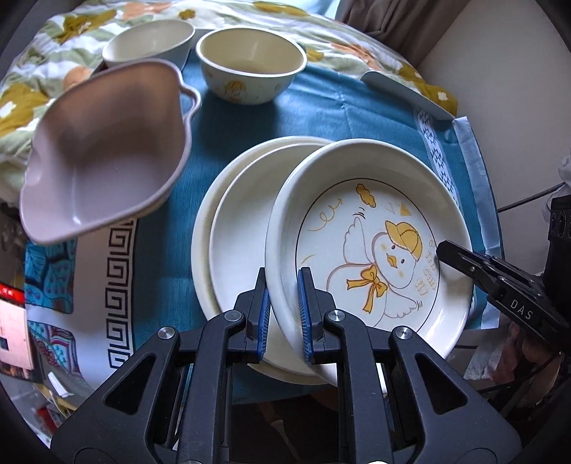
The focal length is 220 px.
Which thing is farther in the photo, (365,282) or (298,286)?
(365,282)

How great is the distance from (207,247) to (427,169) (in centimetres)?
18.6

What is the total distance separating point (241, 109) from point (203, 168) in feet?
0.284

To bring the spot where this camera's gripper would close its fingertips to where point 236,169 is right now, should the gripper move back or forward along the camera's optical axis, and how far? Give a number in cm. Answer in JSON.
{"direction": "forward", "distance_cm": 2.4}

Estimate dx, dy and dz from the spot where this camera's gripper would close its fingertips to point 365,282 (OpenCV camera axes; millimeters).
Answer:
(55, 7, 7)

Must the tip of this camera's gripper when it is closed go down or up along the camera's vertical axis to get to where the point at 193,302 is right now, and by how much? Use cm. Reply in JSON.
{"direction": "down", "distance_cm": 2.6}

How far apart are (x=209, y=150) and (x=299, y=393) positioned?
0.237 m

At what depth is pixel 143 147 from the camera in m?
0.166

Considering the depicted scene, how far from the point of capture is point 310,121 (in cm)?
24.1

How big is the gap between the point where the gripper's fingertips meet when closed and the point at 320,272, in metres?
0.022

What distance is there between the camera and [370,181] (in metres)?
0.164

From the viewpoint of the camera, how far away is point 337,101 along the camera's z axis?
27.1cm

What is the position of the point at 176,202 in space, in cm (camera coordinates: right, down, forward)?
(-9.1, -1.6, 16.5)

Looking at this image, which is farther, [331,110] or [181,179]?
[331,110]

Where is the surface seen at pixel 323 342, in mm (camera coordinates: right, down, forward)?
(13, 42, 67)

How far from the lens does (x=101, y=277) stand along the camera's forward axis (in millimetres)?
124

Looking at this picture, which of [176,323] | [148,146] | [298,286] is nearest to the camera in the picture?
[298,286]

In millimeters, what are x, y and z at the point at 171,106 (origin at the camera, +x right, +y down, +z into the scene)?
(-97, -99, 149)

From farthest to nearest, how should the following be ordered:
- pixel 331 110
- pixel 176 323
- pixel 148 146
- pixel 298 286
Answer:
pixel 331 110
pixel 148 146
pixel 176 323
pixel 298 286

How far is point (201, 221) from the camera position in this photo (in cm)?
13.7

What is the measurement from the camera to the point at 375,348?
0.207 ft

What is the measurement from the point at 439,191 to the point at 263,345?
187 mm

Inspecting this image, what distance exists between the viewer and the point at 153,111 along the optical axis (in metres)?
0.165

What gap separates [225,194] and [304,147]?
0.079 meters

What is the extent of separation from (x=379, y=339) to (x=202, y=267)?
10.9 centimetres

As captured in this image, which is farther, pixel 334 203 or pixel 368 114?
pixel 368 114

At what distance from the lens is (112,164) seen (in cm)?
15.1
